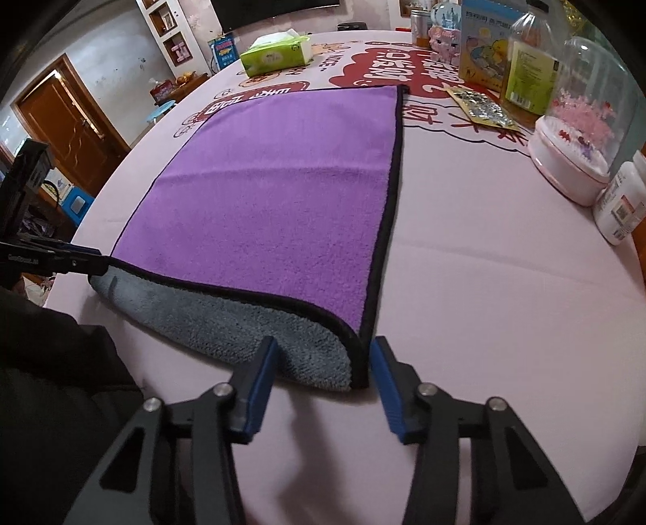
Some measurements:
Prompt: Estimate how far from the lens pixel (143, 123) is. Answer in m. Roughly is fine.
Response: 2.32 metres or so.

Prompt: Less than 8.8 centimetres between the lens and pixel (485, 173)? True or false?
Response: false

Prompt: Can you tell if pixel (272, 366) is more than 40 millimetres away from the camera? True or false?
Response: true

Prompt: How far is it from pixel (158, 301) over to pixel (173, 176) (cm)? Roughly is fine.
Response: 18 centimetres or so.

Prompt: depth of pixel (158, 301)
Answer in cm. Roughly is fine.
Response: 16 centimetres, roughly.

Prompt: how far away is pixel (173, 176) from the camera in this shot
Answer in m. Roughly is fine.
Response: 0.24 metres from the camera.

